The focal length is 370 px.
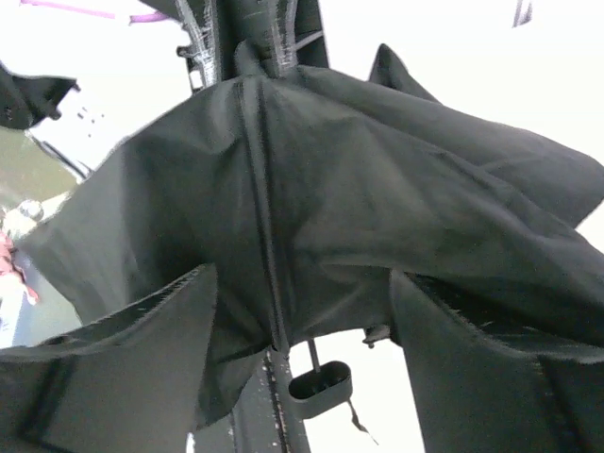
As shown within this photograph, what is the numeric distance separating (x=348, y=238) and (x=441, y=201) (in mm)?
32

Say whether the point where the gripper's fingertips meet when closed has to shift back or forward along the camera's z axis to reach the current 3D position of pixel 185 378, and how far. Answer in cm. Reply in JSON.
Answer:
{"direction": "back", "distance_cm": 3.9}

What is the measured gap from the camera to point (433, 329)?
9.9cm

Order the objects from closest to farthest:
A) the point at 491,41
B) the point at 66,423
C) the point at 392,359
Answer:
the point at 66,423 → the point at 392,359 → the point at 491,41

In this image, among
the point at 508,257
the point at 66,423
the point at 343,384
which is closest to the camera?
the point at 66,423

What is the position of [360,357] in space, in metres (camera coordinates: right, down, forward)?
(0.076, 0.181, 0.506)

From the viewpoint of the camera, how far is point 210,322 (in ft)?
0.455

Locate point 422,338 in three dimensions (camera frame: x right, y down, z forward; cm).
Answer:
(3.5, 3.3, 10.8)

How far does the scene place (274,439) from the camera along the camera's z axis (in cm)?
46.8

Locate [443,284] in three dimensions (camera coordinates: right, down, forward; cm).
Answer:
(4.4, 1.9, 11.7)

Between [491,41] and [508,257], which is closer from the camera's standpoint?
[508,257]

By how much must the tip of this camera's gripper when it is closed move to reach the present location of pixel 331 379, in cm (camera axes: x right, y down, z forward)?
(2.3, 10.9, 14.9)

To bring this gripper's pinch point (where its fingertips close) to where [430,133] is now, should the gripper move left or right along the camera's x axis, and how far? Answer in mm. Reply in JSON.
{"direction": "right", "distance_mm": 43}

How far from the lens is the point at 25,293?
30.16 inches

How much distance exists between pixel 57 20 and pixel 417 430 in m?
0.561

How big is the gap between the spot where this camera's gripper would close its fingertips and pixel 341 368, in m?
0.191

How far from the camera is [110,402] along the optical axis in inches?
2.73

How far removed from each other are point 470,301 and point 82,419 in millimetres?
93

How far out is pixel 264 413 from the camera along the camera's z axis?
1.603ft

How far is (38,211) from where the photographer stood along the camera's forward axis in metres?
0.833

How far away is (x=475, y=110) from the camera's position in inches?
26.01

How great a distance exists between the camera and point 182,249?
5.54 inches

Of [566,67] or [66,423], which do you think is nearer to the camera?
[66,423]

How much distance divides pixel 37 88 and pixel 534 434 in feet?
1.493

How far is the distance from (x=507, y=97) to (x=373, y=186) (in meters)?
0.671

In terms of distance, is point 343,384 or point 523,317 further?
point 343,384

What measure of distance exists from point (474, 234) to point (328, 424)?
0.444 meters
